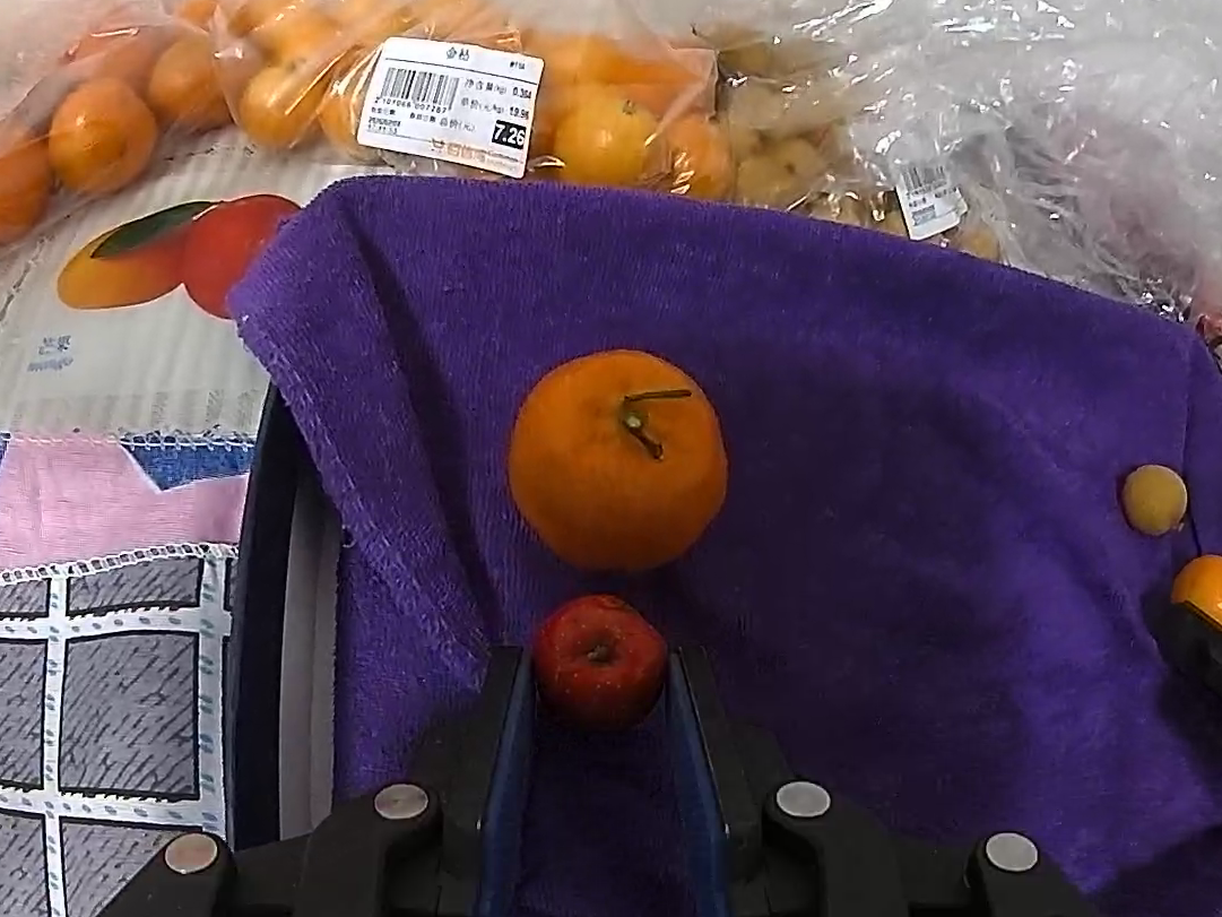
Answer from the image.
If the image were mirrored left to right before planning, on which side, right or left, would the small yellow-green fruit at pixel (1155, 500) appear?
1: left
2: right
1
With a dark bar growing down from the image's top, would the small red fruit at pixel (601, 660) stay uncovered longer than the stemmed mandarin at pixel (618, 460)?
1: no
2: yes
2
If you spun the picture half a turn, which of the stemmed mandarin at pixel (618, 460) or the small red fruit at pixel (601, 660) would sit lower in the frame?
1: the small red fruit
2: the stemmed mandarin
2
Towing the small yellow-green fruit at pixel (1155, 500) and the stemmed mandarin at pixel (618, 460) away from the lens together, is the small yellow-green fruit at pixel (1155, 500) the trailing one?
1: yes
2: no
2
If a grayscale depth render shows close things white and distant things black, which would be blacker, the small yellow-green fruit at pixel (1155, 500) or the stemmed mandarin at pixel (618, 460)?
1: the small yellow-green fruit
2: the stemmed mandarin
1
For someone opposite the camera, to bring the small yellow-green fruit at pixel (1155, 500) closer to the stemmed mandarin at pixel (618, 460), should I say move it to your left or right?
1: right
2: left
1
